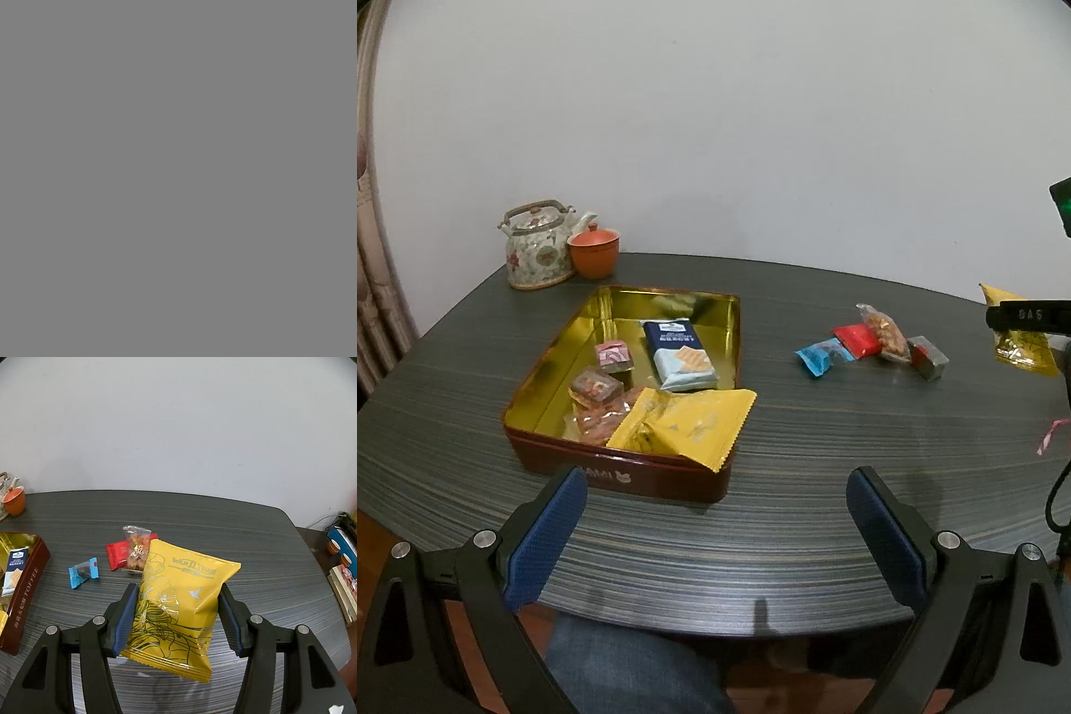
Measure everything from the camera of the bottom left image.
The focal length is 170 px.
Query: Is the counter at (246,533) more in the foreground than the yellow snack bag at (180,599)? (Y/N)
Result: N
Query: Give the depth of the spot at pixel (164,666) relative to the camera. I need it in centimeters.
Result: 7.9 centimeters
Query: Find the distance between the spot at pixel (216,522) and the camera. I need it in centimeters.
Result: 43.0 centimeters
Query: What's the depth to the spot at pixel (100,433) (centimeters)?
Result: 36.2 centimeters
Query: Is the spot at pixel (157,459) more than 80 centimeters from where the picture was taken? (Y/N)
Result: N
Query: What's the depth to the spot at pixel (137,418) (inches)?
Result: 13.8 inches
